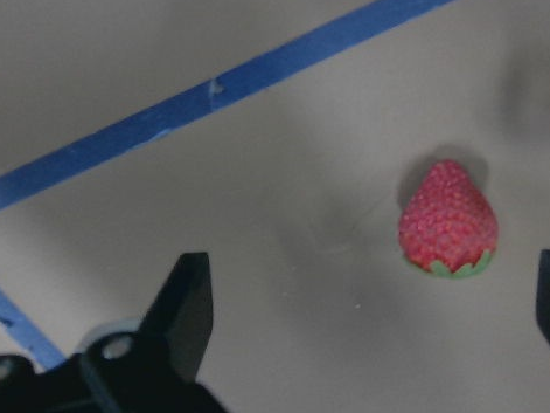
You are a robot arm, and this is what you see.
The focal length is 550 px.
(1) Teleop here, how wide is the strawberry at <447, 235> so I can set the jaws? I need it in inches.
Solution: My estimate is 1.2in.
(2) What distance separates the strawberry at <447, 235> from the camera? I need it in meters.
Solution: It's roughly 0.165m from the lens.
